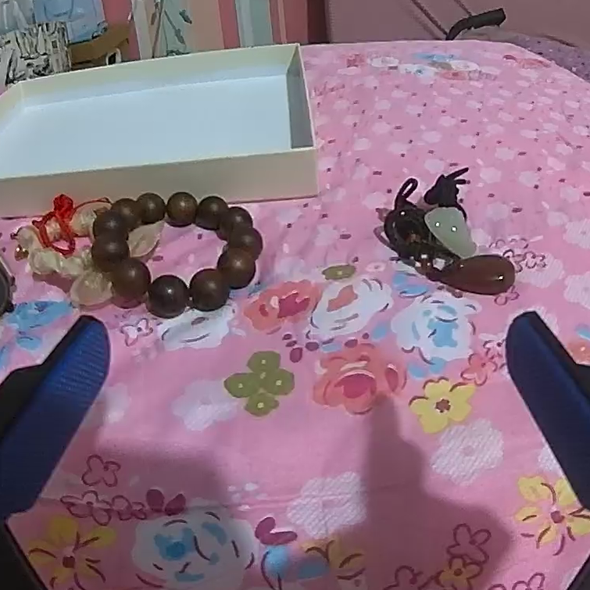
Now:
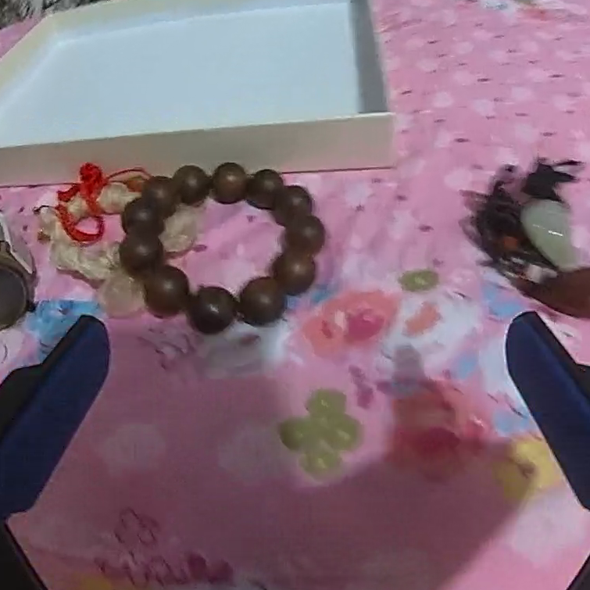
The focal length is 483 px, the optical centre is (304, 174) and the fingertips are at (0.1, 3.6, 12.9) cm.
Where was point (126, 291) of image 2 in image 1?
[96, 284]
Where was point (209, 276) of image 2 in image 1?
[166, 277]
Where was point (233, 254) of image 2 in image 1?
[185, 261]
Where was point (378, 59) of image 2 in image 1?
[308, 116]
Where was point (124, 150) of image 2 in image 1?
[94, 181]
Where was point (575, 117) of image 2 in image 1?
[478, 150]
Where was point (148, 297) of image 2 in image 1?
[114, 287]
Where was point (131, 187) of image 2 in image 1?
[99, 213]
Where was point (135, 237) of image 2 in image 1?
[105, 239]
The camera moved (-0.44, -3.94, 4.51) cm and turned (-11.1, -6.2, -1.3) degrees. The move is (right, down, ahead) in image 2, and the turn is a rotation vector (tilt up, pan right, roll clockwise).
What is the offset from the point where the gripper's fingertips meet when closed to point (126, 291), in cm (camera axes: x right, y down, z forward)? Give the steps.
Match in image 1: (96, 284)
Lens distortion: noticeable, but triangulation still works here
With the camera's turn undone = (96, 284) rotated by (11.1, 6.2, 1.3) degrees = (158, 182)
Parallax in y = 182 − 291 = -109 px
Pixels from centre = 182 − 174 = 8 px
Depth = (focal length × move down − pixels from centre × move ahead) / parallax = (483 × (-3.94) − 8 × 4.51) / (-109) = (-1903.02 − 36.08) / (-109) = -1939.1 / (-109) = 17.8 cm
Right of the camera ≈ -7.1 cm
Down from the camera ≈ 4.6 cm
From the fingertips = (right, down, depth) − fingertips = (-7.1, 4.6, 17.8) − (0.1, 3.6, 12.9) = (-7.2, 1.0, 4.9) cm
Would closing now pinch that exact spot? no
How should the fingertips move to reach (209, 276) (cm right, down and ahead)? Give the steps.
Match in image 1: (166, 277)
Lens distortion: small
With the camera's turn undone = (166, 277) rotated by (11.1, 6.2, 1.3) degrees = (222, 178)
Parallax in y = 178 − 276 = -98 px
Pixels from centre = 178 − 174 = 4 px
Depth = (focal length × move down − pixels from centre × move ahead) / parallax = (483 × (-3.94) − 4 × 4.51) / (-98) = (-1903.02 − 18.04) / (-98) = -1921.06 / (-98) = 19.6 cm
Right of the camera ≈ -4.0 cm
Down from the camera ≈ 4.2 cm
From the fingertips = (right, down, depth) − fingertips = (-4.0, 4.2, 19.6) − (0.1, 3.6, 12.9) = (-4.1, 0.6, 6.7) cm
Would closing now pinch that exact spot? no
